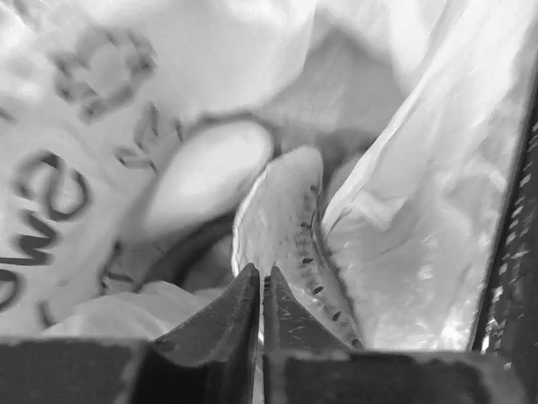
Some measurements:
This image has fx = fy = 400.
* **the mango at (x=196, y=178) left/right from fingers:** Left: 1.8 inches
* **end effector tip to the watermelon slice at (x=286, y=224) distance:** 2.9 inches
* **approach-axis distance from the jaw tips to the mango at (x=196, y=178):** 3.8 inches
